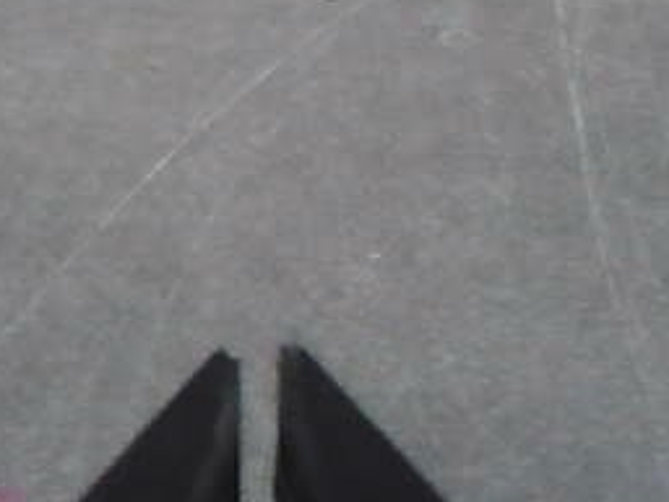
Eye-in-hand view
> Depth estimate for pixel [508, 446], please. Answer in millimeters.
283 mm
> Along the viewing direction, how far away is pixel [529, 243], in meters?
0.342 m
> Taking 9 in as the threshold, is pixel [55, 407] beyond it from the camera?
yes
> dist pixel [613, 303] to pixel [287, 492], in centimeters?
23.1 cm
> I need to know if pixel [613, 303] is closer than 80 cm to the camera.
yes
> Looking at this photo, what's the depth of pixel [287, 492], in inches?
4.3 in
